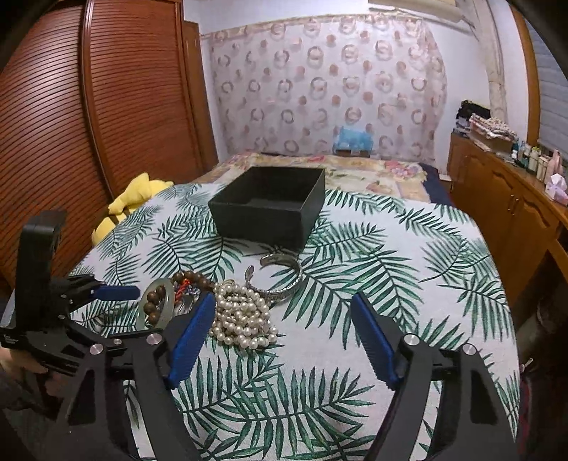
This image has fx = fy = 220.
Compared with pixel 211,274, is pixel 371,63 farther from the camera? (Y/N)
Y
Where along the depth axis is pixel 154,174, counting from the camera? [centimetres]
about 103.7cm
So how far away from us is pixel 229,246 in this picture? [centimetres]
about 28.9cm
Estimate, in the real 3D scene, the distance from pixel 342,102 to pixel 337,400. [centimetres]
about 215.8cm
